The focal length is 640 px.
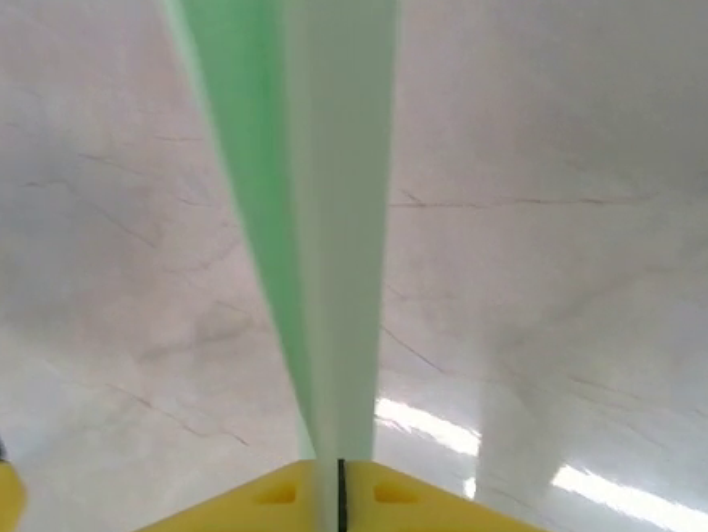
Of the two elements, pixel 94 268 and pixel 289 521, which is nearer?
pixel 289 521

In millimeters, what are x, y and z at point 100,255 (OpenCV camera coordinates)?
(-107, -4, 263)

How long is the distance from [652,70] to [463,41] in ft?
0.161

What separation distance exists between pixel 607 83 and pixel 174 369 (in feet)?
0.605

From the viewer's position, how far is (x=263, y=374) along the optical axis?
8.99 inches

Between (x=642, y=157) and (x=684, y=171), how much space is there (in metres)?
0.010

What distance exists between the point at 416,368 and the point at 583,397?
0.049m

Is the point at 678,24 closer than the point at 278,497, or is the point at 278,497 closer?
the point at 278,497

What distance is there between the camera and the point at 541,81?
0.167 meters

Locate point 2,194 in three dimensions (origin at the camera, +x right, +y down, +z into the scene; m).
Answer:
(-0.167, -0.034, 0.292)

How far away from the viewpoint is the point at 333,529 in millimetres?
71

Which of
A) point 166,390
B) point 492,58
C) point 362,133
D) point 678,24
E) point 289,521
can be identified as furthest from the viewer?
point 166,390

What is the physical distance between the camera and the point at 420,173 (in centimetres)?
18.8

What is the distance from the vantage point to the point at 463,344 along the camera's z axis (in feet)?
0.620

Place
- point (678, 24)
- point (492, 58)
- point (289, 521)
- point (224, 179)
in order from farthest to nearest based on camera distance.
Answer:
point (224, 179) > point (492, 58) > point (678, 24) > point (289, 521)

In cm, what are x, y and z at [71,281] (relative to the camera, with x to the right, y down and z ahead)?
(-12.5, 0.7, 27.5)

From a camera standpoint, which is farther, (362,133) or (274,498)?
(362,133)

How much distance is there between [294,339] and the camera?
0.227m

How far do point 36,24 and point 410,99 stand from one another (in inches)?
7.07

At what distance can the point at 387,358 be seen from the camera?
0.202 meters

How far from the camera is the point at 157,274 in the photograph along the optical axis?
24.8 cm

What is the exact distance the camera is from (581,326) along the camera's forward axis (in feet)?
0.564

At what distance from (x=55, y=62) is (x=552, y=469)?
0.804 ft
